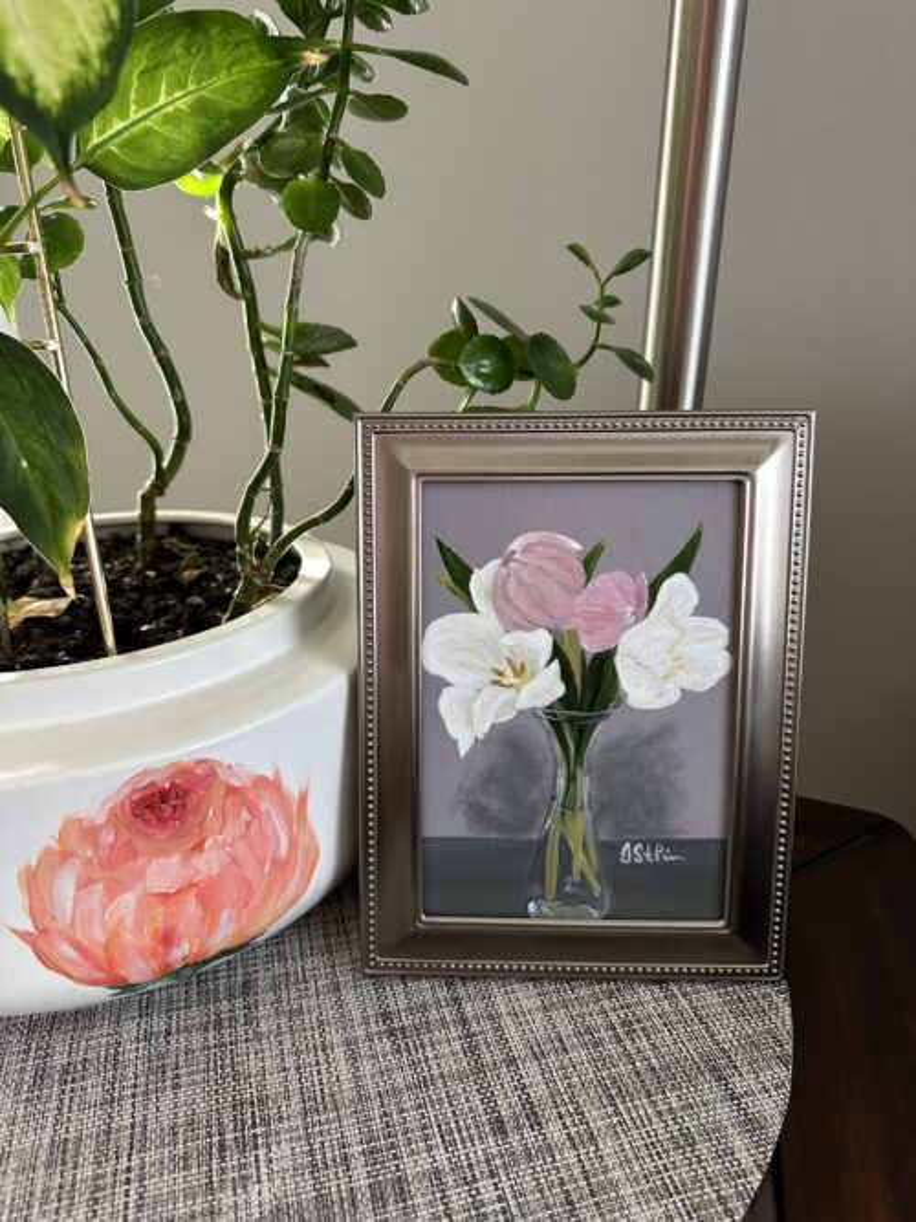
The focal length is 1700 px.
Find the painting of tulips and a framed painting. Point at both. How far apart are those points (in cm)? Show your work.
Painting of tulips: pixel (577, 697), depth: about 66.7 cm
Framed painting: pixel (579, 693), depth: about 66.6 cm
Gap across the image: about 0.2 cm
Depth gap = 66.7 - 66.6 = 0.1 cm
Straight-line distance = sqrt(gap across the image^2 + depth gap^2) = sqrt(0.2^2 + 0.1^2) = 0.2 cm
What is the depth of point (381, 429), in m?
0.647
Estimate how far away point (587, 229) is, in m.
0.889
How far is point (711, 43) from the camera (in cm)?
66.1
